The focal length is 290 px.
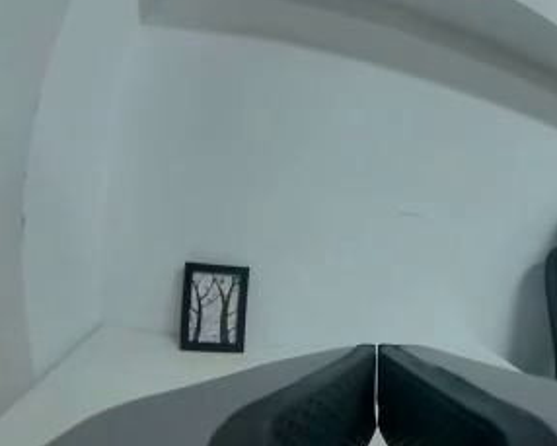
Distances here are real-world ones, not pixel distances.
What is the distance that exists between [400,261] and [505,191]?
0.31 metres

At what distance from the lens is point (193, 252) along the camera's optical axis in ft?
1.78

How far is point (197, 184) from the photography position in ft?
1.75

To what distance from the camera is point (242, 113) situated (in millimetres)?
522

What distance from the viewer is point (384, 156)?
53.1 centimetres

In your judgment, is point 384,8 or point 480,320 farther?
point 480,320

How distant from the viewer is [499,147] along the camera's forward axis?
1.728 feet

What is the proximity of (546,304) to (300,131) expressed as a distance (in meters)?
0.77

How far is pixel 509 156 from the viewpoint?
52.9 centimetres

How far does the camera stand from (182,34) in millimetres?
504

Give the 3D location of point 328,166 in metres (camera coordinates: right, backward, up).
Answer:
(0.088, -0.533, 0.104)

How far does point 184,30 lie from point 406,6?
438 millimetres

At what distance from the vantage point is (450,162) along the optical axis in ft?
1.74

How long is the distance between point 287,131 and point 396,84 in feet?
0.79

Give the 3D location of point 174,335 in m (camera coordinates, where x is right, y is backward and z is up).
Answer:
(-0.197, -0.549, -0.206)

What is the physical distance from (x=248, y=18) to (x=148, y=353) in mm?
611

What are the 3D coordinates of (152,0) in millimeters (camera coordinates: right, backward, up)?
(-267, -490, 408)

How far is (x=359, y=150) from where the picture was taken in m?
0.53

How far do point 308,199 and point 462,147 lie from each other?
352 mm
